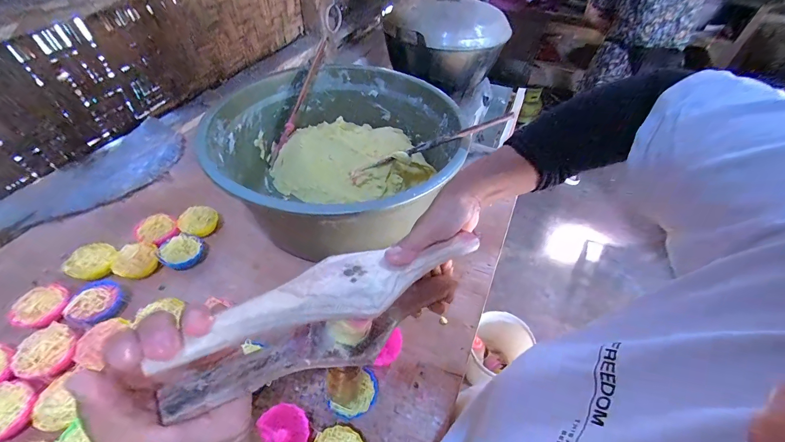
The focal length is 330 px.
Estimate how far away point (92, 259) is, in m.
0.488
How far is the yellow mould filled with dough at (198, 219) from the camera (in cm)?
58.0
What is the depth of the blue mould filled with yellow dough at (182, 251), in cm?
53.4
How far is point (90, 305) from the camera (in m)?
0.444
